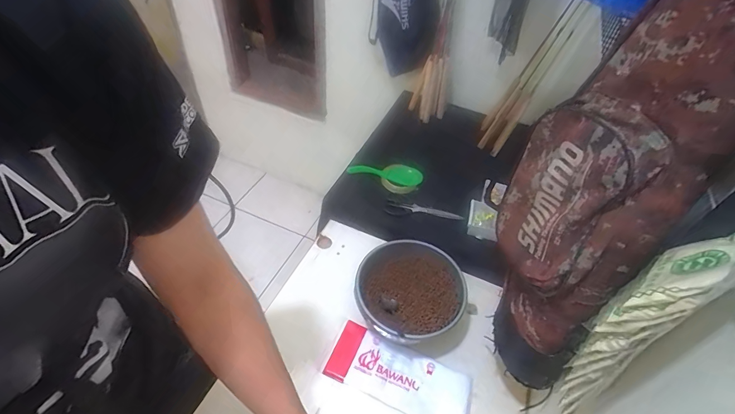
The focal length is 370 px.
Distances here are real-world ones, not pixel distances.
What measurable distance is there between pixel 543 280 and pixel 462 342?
0.307 metres

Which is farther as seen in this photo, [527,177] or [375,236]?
[375,236]

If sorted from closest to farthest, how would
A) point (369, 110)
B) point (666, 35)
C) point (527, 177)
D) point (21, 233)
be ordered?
point (21, 233)
point (666, 35)
point (527, 177)
point (369, 110)

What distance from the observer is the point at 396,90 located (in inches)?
49.21

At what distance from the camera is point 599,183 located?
364mm

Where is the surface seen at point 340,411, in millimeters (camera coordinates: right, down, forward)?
(-45, 336, 604)

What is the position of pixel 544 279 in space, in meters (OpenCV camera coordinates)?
(0.211, 0.086, 0.439)

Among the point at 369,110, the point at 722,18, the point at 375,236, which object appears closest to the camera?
the point at 722,18

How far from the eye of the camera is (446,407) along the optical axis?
0.617 m

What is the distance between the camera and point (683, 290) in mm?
274

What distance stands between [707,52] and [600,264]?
0.697 ft

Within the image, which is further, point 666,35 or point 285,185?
point 285,185

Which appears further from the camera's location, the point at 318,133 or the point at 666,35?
the point at 318,133

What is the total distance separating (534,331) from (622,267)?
15.5cm

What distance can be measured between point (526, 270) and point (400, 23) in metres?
0.866

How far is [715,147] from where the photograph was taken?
0.289m

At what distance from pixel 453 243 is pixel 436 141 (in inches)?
20.16

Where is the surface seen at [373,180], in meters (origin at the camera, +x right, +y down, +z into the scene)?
(0.015, -0.069, 0.962)

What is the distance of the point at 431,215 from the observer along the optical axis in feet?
2.986

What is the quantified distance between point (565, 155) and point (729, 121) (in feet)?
0.433

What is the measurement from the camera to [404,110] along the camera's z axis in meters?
1.284

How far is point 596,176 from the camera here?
363mm

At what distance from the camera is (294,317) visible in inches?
27.91
